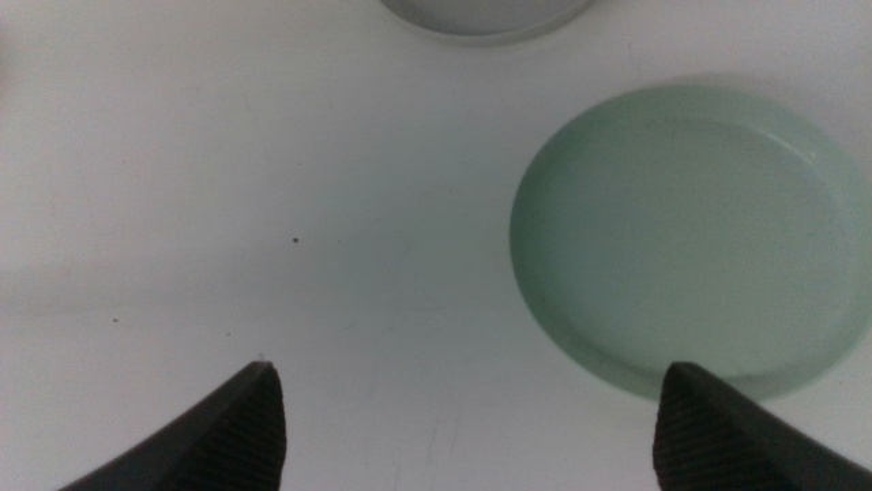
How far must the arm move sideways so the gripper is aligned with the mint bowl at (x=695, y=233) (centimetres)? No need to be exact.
right by 14 cm

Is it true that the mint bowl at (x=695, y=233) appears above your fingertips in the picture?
yes

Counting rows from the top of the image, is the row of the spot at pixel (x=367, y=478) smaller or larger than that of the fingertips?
larger

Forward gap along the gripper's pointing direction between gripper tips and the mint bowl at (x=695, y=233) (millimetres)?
223 mm

